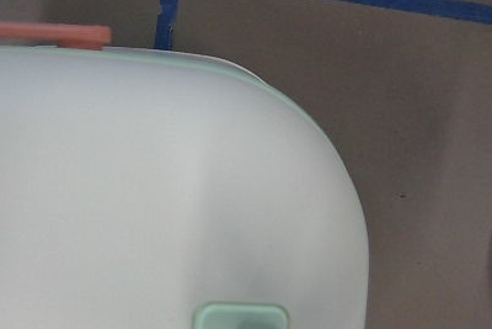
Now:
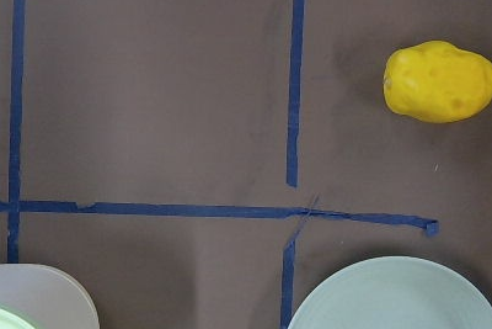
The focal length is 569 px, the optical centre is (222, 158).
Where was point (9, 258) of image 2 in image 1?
[157, 44]
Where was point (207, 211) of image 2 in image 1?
[480, 13]
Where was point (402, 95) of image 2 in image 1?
out of view
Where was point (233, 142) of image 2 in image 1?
out of view
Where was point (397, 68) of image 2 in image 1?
out of view
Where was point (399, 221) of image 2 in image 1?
out of view
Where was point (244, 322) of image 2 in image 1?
out of view
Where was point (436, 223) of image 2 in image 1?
out of view
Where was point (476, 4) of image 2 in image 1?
out of view
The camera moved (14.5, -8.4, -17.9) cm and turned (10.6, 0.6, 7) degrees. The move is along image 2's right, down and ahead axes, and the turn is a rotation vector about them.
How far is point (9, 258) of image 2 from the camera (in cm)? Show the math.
Match in image 1: (157, 44)
Lens distortion: small
With the camera's turn undone = (157, 44) rotated by (-10.6, -0.6, -7) degrees = (145, 159)
Shift in x = 145 − 9 = 136 px
Pixels from centre = 145 − 222 = -77 px
Depth = (focal length × move right − pixels from centre × move ahead) / shift = (569 × 14.5 − (-77) × (-17.9)) / 136 = (8250.5 − 1378.3) / 136 = 6872.2 / 136 = 50.5 cm
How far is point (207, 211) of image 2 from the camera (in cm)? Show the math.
Match in image 1: (480, 13)
Lens distortion: small
With the camera's turn undone = (480, 13) rotated by (-10.6, -0.6, -7) degrees = (452, 93)
Shift in x = 452 − 207 = 245 px
Pixels from centre = 452 − 222 = 230 px
Depth = (focal length × move right − pixels from centre × move ahead) / shift = (569 × 14.5 − 230 × (-17.9)) / 245 = (8250.5 − (-4117)) / 245 = 12367.5 / 245 = 50.5 cm
